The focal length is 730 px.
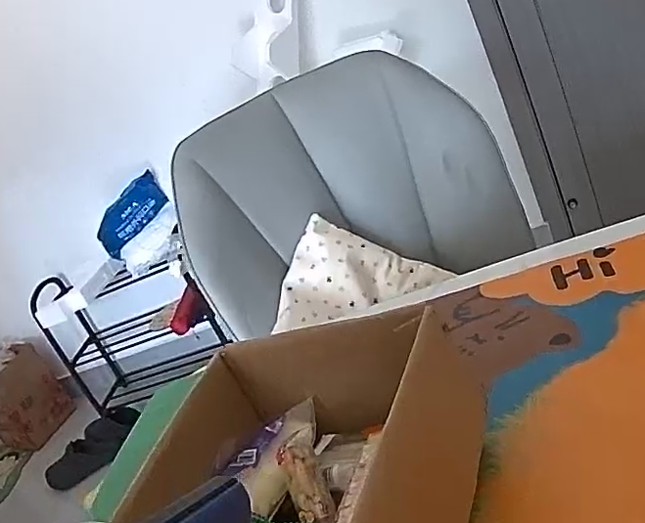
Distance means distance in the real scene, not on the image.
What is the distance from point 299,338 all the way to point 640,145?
1.741 m

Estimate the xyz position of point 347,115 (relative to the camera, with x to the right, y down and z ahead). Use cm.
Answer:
(3.3, -21.0, 104.5)

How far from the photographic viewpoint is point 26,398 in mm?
2490

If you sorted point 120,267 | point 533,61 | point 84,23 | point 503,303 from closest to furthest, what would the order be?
point 503,303, point 533,61, point 84,23, point 120,267

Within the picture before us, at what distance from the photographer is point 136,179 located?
218.3 centimetres

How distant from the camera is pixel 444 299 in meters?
0.611

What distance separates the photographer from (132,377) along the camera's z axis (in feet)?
8.345

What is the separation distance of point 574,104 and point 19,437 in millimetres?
2176

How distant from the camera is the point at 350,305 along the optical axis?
97.8 centimetres

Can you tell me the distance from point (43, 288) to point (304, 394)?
217.5 cm

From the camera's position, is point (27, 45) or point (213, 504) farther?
point (27, 45)

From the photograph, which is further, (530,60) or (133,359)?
(133,359)

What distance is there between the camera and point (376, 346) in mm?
419

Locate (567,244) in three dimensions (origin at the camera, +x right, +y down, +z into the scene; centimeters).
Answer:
(20.7, -1.5, 59.8)

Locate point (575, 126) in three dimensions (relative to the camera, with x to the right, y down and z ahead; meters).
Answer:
(0.683, -0.379, 1.900)

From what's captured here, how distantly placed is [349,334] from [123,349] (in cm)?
223.6

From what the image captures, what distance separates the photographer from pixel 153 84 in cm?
208.5

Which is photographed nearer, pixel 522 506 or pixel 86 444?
pixel 522 506

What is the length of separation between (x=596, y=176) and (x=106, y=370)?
1792mm

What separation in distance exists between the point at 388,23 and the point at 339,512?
1.699 meters

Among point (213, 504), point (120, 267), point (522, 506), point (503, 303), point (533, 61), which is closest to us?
point (213, 504)

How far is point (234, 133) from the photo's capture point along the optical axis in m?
1.032

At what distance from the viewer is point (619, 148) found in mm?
1901
